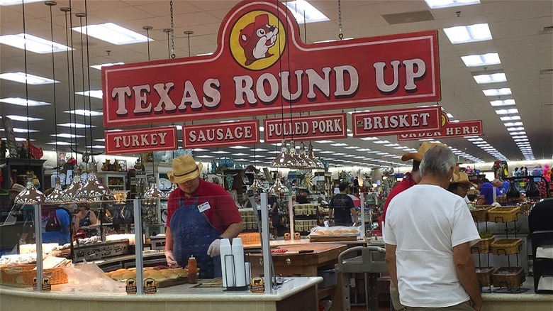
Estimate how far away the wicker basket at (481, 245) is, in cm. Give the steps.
Endpoints: (472, 252), (494, 237)
Real span ≈ 17.6 cm
Apparent span = √((494 - 472)² + (252 - 237)²) = 27 px
Focal length ≈ 640 px
Distance = focal length × real span / apparent span = 640 × 17.6 / 27 = 417.2 cm
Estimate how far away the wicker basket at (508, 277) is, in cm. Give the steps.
Endpoints: (491, 277), (525, 277)
Real span ≈ 21.4 cm
Apparent span = 525 - 491 = 34 px
Distance = focal length × real span / apparent span = 640 × 21.4 / 34 = 402.8 cm
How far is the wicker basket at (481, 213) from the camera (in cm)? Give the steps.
Endpoints: (469, 207), (491, 207)
Real span ≈ 15.2 cm
Apparent span = 491 - 469 = 22 px
Distance = focal length × real span / apparent span = 640 × 15.2 / 22 = 442.2 cm
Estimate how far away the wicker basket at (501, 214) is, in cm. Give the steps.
Endpoints: (486, 214), (519, 213)
Real span ≈ 22.9 cm
Apparent span = √((519 - 486)² + (214 - 213)²) = 33 px
Distance = focal length × real span / apparent span = 640 × 22.9 / 33 = 444.1 cm
